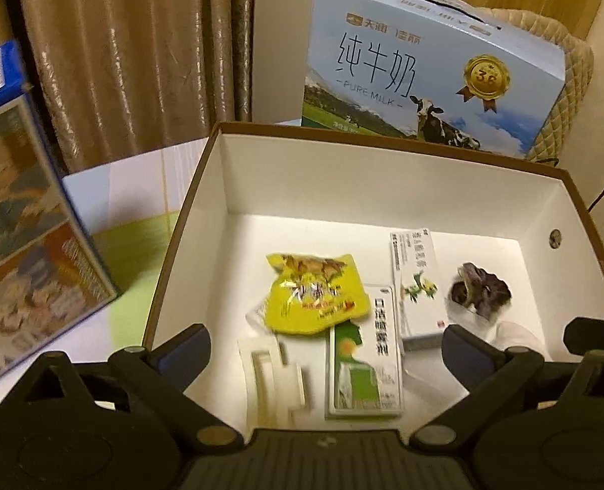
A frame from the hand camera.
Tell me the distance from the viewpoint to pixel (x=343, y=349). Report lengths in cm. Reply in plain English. From where the picture was taken, pixel (x=343, y=349) is about 28.0 cm away.
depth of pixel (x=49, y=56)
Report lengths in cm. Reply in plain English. Along the camera's viewing axis, pixel (x=49, y=56) is 91.2 cm out.
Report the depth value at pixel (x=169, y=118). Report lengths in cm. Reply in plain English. The scene depth at pixel (x=169, y=118) is 137.0 cm.
